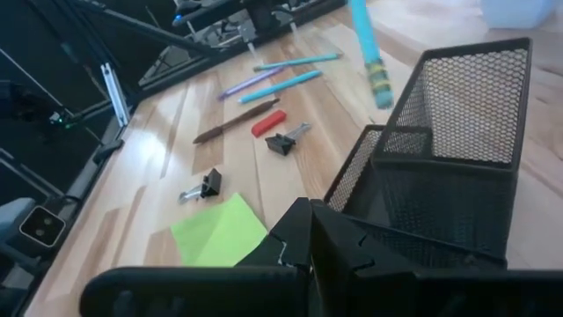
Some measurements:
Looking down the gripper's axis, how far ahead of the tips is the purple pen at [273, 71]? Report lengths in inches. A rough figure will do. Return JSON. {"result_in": 18}
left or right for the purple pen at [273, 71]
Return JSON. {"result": "left"}
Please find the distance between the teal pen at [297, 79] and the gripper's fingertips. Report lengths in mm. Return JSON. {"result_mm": 371}
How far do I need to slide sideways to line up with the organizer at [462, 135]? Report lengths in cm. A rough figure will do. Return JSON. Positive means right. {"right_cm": 15}
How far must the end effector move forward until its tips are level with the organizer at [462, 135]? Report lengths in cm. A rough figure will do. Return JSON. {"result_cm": 15}
